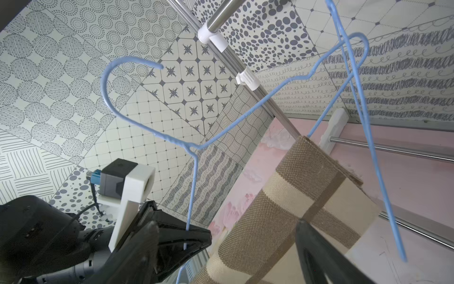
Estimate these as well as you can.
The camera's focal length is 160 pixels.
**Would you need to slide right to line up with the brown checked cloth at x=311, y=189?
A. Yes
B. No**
A.

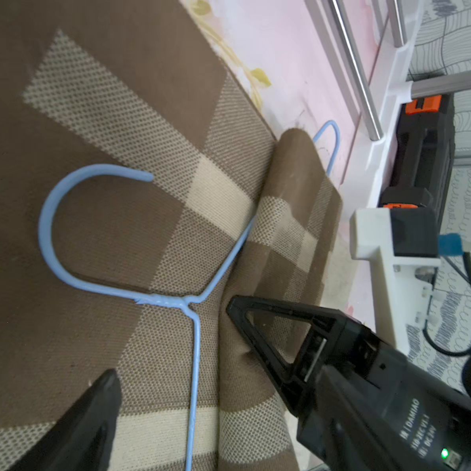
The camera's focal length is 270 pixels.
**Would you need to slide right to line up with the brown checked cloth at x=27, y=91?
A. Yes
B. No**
B.

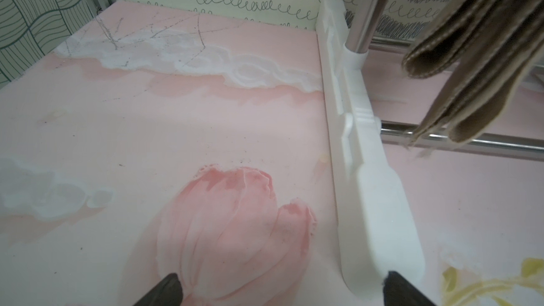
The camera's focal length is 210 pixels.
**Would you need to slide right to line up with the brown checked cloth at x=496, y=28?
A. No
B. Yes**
B.

